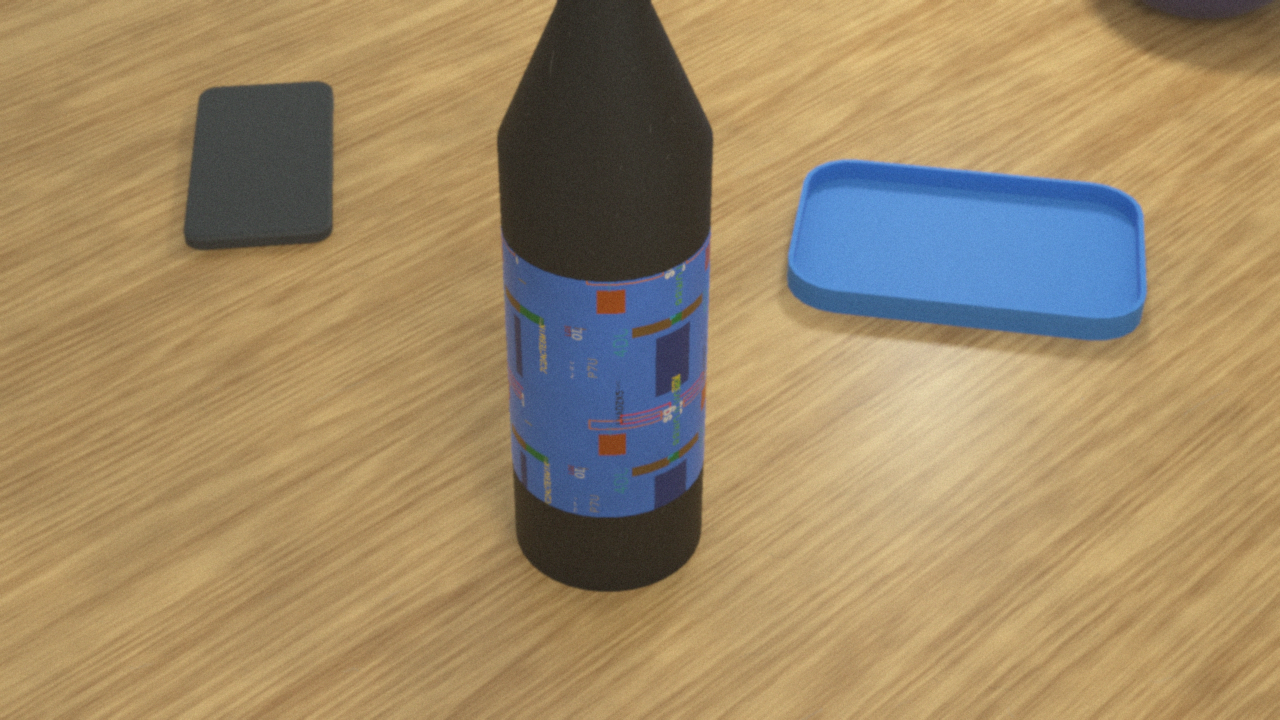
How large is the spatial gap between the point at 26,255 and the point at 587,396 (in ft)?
1.23

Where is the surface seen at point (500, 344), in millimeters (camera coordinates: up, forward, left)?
(7, 894, 64)

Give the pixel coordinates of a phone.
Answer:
[261, 166]

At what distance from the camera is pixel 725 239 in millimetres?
962

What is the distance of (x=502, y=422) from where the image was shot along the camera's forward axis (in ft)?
2.79

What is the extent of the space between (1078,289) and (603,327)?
32.5 centimetres

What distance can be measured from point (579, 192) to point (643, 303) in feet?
0.17

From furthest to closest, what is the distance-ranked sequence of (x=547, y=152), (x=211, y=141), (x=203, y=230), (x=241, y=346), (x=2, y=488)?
(x=211, y=141) → (x=203, y=230) → (x=241, y=346) → (x=2, y=488) → (x=547, y=152)

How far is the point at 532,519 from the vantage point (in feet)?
2.50

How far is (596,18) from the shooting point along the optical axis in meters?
0.64

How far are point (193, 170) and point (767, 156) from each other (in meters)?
0.30

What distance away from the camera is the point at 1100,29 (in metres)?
1.14

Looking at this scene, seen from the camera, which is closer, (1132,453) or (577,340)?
(577,340)

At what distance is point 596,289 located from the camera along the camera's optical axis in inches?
26.67

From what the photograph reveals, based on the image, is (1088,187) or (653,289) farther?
(1088,187)

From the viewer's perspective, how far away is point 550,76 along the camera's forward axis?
2.135ft

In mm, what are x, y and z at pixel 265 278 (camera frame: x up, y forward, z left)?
(39, 935, 180)

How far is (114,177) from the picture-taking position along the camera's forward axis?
1005 millimetres
